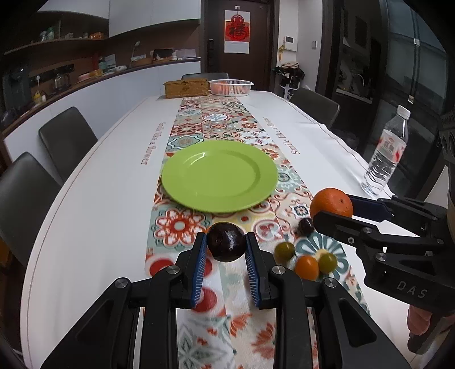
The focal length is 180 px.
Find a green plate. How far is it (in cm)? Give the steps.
Pixel: (218, 175)
Edge pixels: (161, 176), (278, 176)
Apparent size = 278 − 161 = 117 px
True size ≈ 21.4 cm
Depth = focal length × true size ÷ apparent size = 180 × 21.4 ÷ 117 = 32.9 cm
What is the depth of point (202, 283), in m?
0.19
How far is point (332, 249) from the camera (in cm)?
22.1
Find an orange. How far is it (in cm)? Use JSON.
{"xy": [331, 202], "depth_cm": 12.1}
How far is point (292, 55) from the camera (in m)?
1.65
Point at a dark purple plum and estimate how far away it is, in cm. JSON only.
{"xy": [226, 241], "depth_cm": 11.0}
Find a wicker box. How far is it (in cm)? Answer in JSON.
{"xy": [186, 87], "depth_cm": 84.9}
